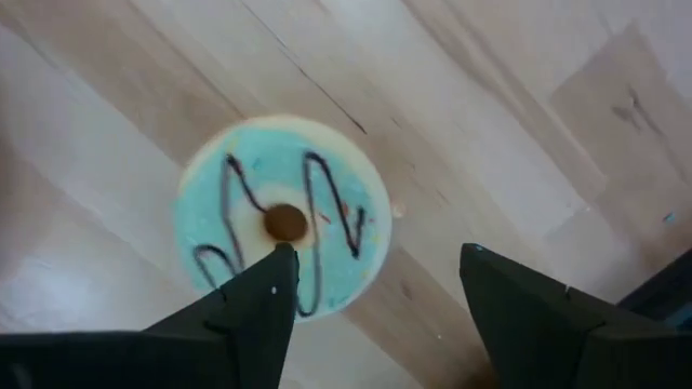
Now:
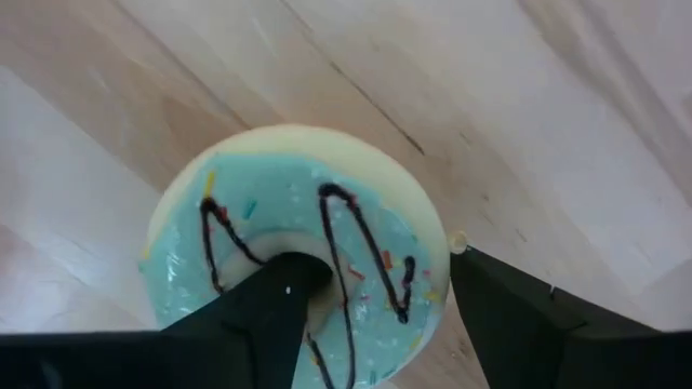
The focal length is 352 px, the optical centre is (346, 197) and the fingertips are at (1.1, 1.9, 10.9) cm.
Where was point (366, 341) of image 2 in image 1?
[328, 272]
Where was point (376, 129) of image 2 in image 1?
[332, 116]
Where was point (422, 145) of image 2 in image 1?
[365, 128]
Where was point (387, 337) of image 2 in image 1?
[344, 268]
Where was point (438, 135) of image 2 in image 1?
[376, 120]
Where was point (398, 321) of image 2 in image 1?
[352, 256]
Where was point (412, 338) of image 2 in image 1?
[362, 270]
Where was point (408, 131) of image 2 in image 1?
[355, 118]
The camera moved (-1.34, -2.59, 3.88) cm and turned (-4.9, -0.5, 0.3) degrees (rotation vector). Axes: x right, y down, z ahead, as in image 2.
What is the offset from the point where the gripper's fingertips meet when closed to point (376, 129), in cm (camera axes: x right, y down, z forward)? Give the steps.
Same point in image 1: (332, 116)
Lens distortion: small
With the camera's turn undone = (332, 116) rotated by (4.9, 0.5, -0.3) degrees = (334, 84)
Parallax in y = 84 - 129 = -45 px
Pixels from centre = 84 - 197 = -113 px
Depth = (focal length · move down - pixels from centre · move ahead) / parallax = (352 · (-2.59) - (-113) · 3.88) / (-45) = (-911.68 - (-438.44)) / (-45) = -473.24 / (-45) = 10.5 cm
Right of the camera = (x - centre x) · depth / focal length = (376 - 346) · 10.5 / 352 = 0.9 cm
Down from the camera = (y - centre y) · depth / focal length = (129 - 197) · 10.5 / 352 = -2.0 cm
Offset = (right, down, depth) - fingertips = (0.9, -2.0, 10.5) - (1.1, 1.9, 10.9) = (-0.2, -3.9, -0.4) cm
Is that point where the fingertips would close? no
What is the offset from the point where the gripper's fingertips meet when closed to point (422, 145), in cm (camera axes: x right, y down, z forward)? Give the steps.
Same point in image 1: (365, 128)
Lens distortion: small
With the camera's turn undone = (365, 128) rotated by (4.9, 0.5, -0.3) degrees = (368, 96)
Parallax in x = 368 - 422 = -54 px
Pixels from centre = 368 - 346 = 22 px
Depth = (focal length · move right - pixels from centre · move ahead) / parallax = (352 · (-1.34) - 22 · 3.88) / (-54) = (-471.68 - 85.36) / (-54) = -557.04 / (-54) = 10.3 cm
Right of the camera = (x - centre x) · depth / focal length = (422 - 346) · 10.3 / 352 = 2.2 cm
Down from the camera = (y - centre y) · depth / focal length = (145 - 197) · 10.3 / 352 = -1.5 cm
Offset = (right, down, depth) - fingertips = (2.2, -1.5, 10.3) - (1.1, 1.9, 10.9) = (1.1, -3.4, -0.6) cm
Is that point where the fingertips would close? no
